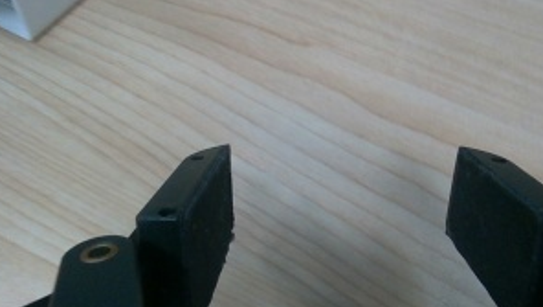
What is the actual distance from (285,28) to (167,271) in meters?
0.124

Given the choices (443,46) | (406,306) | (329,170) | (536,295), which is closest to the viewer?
(536,295)

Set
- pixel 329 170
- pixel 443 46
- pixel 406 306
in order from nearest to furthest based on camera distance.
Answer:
pixel 406 306, pixel 329 170, pixel 443 46

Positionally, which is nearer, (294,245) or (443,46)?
(294,245)

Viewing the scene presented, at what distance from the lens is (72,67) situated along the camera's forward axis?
166 millimetres

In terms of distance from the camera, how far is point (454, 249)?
0.384 feet

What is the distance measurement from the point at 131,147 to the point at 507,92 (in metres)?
0.139

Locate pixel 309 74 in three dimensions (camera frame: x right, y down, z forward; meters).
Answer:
(0.015, -0.031, 0.155)

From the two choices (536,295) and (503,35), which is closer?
(536,295)

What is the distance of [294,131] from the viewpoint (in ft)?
0.466

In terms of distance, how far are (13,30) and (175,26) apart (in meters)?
0.068

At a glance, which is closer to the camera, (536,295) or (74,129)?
(536,295)

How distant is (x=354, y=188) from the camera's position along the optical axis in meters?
0.129

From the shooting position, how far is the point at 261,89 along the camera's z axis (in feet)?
0.500

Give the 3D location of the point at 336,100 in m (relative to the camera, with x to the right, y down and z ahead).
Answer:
(0.024, -0.020, 0.147)

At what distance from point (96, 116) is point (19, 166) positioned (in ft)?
0.098

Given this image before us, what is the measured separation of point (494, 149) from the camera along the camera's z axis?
13.2cm

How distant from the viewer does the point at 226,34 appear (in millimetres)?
169

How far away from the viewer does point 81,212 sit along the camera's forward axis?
13.3cm

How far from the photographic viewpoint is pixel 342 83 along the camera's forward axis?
0.496 ft

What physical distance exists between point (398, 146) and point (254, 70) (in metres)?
0.063

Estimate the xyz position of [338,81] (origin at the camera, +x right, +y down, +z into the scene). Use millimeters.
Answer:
(26, -27, 152)

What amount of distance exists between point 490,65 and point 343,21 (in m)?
0.062
